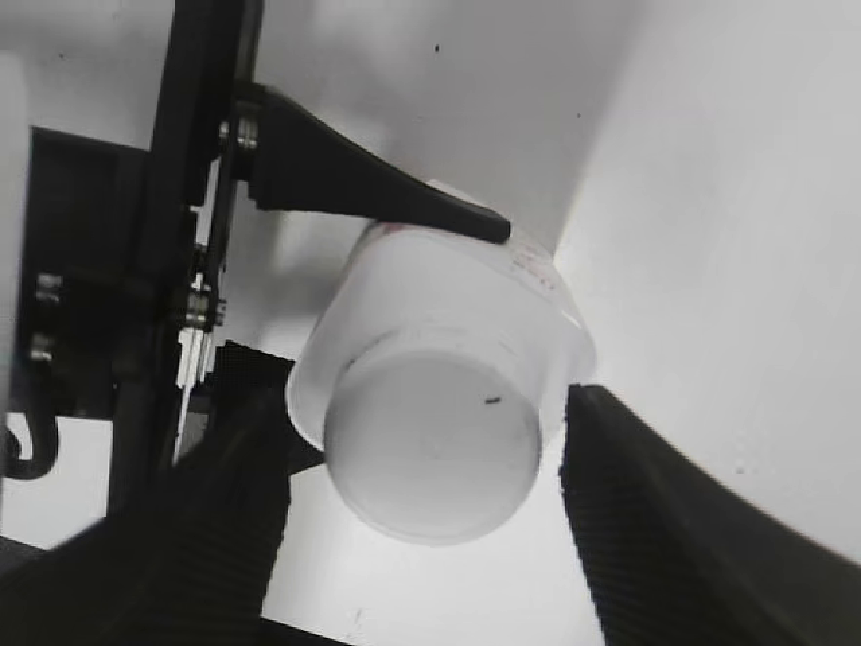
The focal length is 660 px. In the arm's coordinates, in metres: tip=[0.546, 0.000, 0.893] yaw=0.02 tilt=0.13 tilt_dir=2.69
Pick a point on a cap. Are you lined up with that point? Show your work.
Cap: pixel (433, 448)
Spot straight below the gripper: (427, 437)
Gap right in the picture ≈ 0.002 m
Gap up in the picture ≈ 0.004 m
Picture right, in the arm's axes = (cos(yaw), sin(yaw)) = (cos(0.02), sin(0.02)) = (1.000, 0.020)
Picture up, in the arm's axes = (-sin(yaw), cos(yaw)) = (-0.020, 1.000)
Move = gap right × picture right + gap up × picture up = 0.002 × (1.000, 0.020) + 0.004 × (-0.020, 1.000) = (0.002, 0.004) m
Target = tip + move = (0.546, 0.000) + (0.002, 0.004) = (0.548, 0.004) m
Distance to move = √(0.002² + 0.004²) = 0.004 m
Lined up (within 0.02 m)? 0.004 < 0.02, so yes
